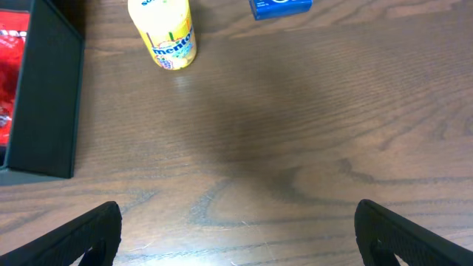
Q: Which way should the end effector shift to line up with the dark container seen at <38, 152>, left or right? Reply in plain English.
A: With respect to the fingers, the dark container seen at <38, 152> is located on the left.
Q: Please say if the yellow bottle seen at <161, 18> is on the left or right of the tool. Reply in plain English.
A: To line up with the yellow bottle seen at <161, 18>, the gripper must shift left.
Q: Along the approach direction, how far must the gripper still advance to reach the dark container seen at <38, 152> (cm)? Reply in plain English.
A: To be level with the dark container seen at <38, 152>, the gripper must still advance 11.5 cm.
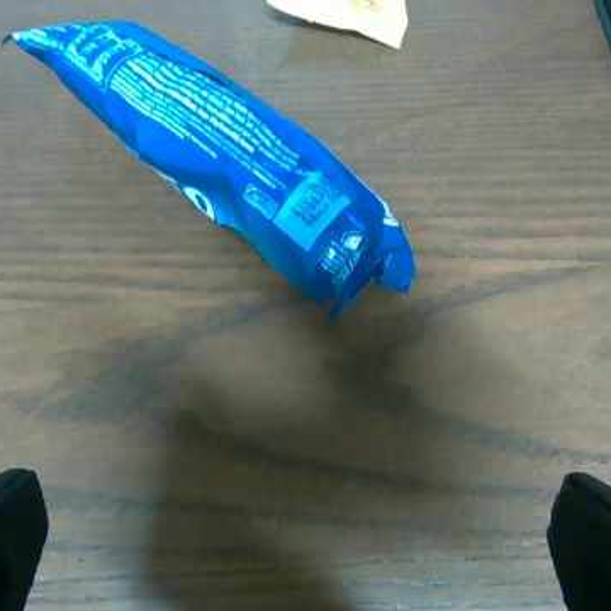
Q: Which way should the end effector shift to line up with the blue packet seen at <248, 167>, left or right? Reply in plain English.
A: With respect to the fingers, the blue packet seen at <248, 167> is located on the left.
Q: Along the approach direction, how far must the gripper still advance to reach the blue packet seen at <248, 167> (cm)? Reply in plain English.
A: To be level with the blue packet seen at <248, 167>, the gripper must still advance 12.1 cm.
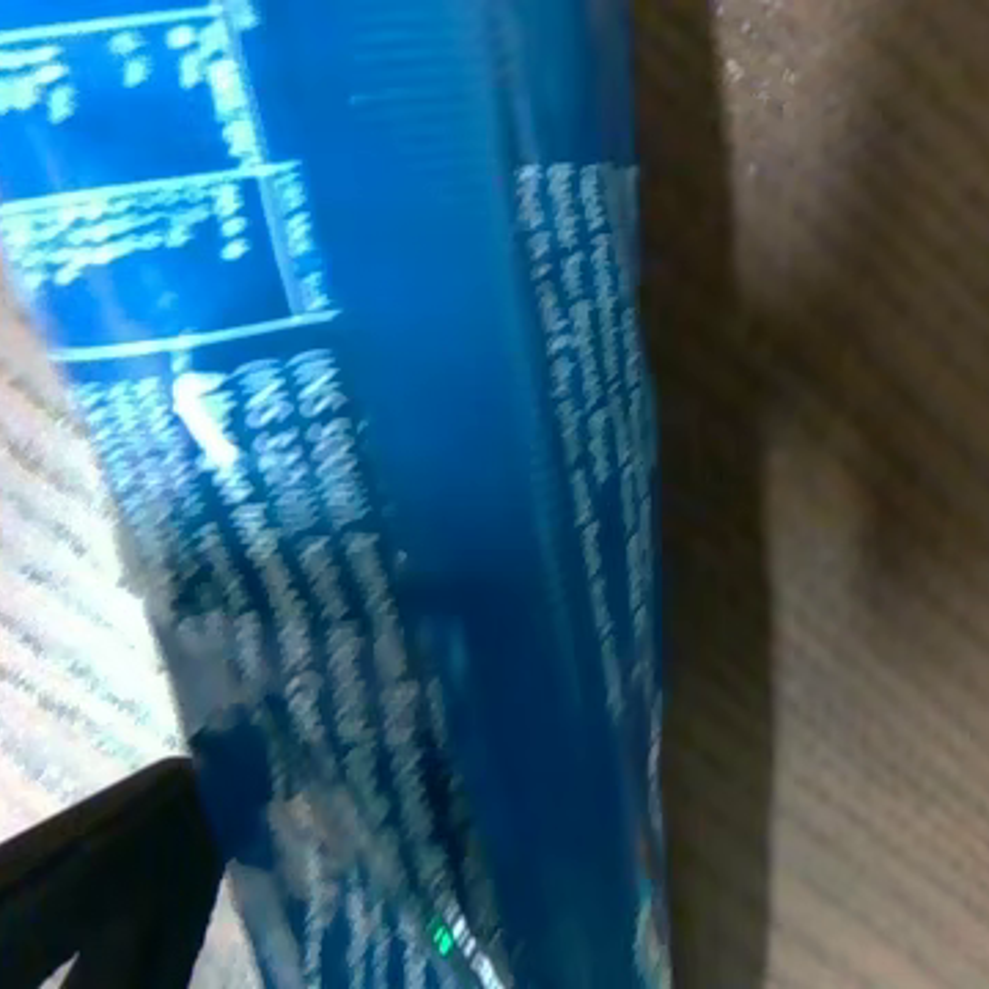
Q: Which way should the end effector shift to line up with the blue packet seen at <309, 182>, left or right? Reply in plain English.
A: With respect to the fingers, the blue packet seen at <309, 182> is located on the left.
